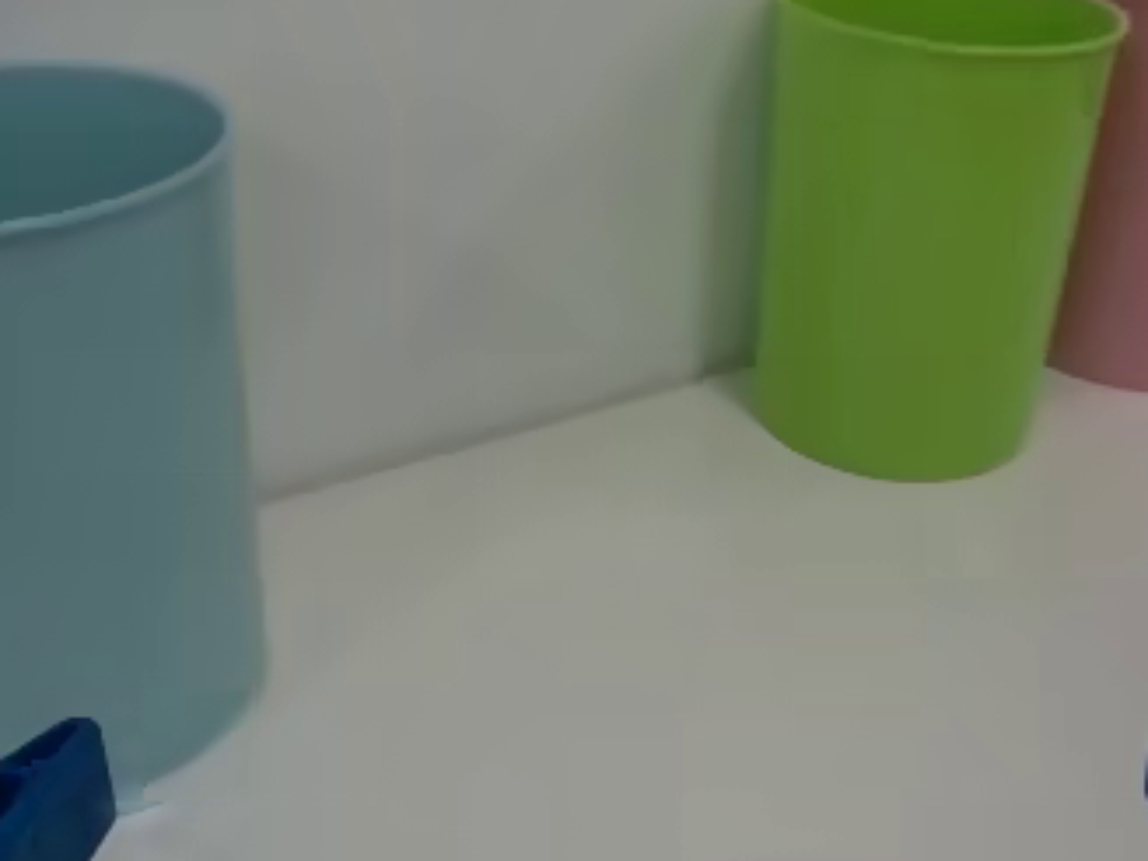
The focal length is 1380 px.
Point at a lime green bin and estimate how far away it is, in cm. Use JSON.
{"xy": [925, 169], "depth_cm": 61.6}
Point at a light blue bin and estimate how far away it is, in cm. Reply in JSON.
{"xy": [26, 404], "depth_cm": 40.6}
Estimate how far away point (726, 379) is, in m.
0.783
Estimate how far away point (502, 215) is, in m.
0.663
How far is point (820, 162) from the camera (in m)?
0.643
